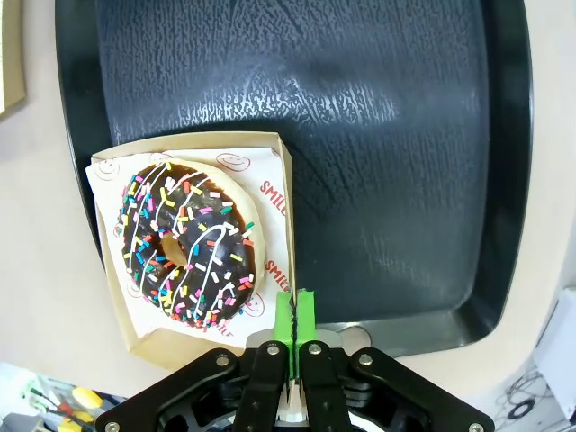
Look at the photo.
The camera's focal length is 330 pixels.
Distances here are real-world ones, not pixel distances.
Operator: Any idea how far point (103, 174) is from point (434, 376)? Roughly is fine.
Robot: 322mm
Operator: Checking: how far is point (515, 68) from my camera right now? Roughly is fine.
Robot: 146mm
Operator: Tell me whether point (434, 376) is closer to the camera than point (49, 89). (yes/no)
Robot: no
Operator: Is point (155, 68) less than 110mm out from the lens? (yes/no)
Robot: no
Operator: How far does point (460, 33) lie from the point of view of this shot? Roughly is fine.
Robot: 157mm
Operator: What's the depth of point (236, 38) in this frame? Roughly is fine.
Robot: 168mm
